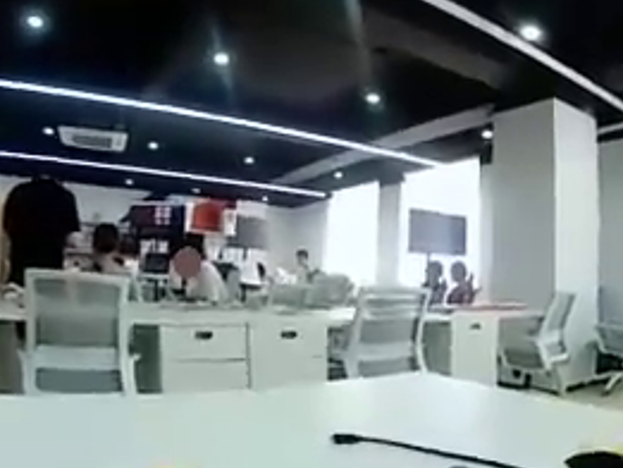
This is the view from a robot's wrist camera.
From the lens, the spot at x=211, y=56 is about 4.4 m away.
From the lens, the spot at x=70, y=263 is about 2.8 m away.
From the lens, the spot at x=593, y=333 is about 3.9 m away.
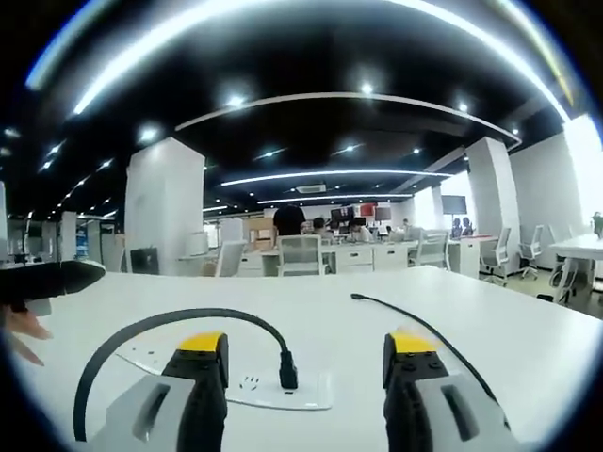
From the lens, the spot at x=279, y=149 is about 4.0 m away.
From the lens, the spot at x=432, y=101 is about 2.1 m away.
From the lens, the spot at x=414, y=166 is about 4.8 m away.
